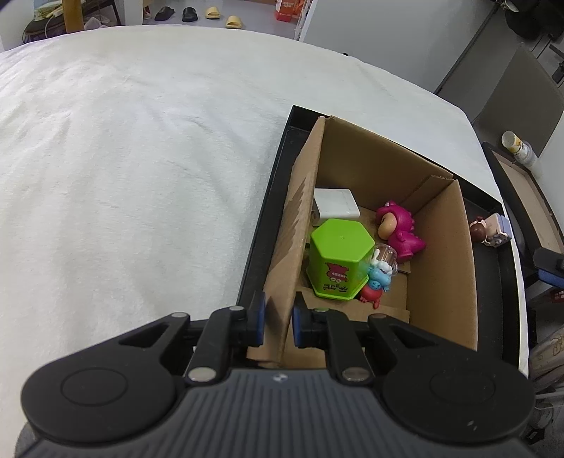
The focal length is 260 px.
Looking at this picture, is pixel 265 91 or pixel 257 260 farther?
pixel 265 91

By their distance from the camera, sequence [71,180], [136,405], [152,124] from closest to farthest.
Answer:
1. [136,405]
2. [71,180]
3. [152,124]

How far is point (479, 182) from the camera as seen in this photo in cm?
41.1

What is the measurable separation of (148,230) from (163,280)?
0.051 meters

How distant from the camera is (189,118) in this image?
0.306 metres

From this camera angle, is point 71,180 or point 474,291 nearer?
point 474,291

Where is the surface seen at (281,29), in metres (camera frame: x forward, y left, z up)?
(1.483, -0.026, 1.504)

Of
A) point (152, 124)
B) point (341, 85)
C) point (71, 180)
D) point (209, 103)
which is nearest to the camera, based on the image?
point (71, 180)

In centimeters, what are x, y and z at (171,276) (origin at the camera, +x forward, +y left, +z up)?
(21.4, 9.3, -3.6)

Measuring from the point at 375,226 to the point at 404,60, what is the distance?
5.035 ft

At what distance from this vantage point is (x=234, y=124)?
0.317 m

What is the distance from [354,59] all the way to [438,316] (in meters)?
0.572

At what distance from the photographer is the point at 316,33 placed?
117.0cm

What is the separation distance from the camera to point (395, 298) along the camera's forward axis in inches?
9.63

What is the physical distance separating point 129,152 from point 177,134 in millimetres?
63

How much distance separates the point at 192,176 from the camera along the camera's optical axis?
264mm

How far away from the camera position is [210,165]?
27.6 cm

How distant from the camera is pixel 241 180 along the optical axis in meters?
0.276

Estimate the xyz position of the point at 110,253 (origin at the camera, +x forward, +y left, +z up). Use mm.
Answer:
(208, 155, -16)

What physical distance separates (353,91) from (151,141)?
0.368 metres

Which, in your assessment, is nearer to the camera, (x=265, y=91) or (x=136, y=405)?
(x=136, y=405)

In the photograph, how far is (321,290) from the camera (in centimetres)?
21.2

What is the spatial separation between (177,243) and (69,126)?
26.9 centimetres
